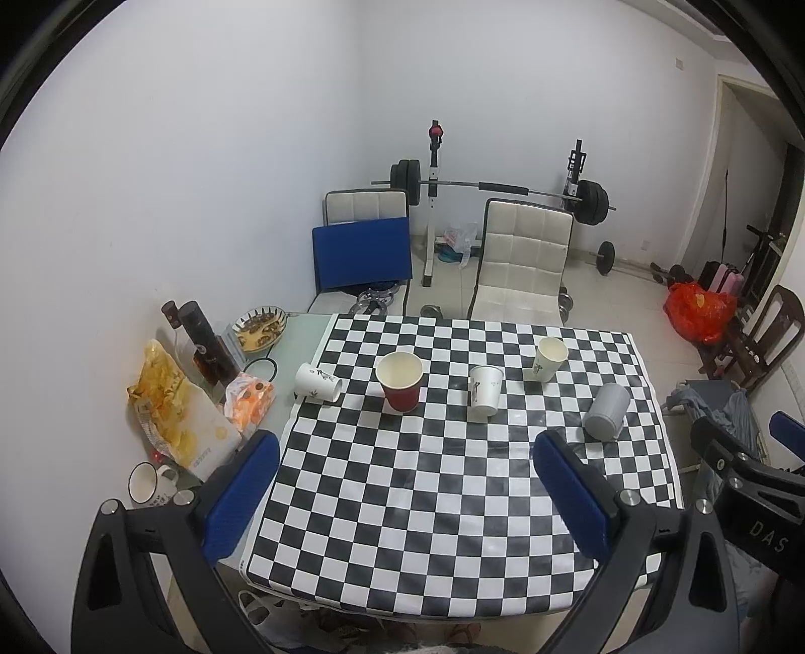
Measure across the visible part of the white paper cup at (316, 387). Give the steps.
Physical size ≈ 6.7 cm
Opposite edges: (312, 400), (323, 371)
Apparent size = √((323 - 312)² + (400 - 371)²) = 31 px
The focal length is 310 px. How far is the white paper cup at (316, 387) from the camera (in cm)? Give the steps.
Depth = focal length × physical size / apparent size = 310 × 6.7 / 31 = 67.0 cm
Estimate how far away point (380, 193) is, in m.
1.325
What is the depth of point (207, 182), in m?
0.603
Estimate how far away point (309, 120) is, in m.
1.047
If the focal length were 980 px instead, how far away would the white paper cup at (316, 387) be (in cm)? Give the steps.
Depth = focal length × physical size / apparent size = 980 × 6.7 / 31 = 211.8 cm
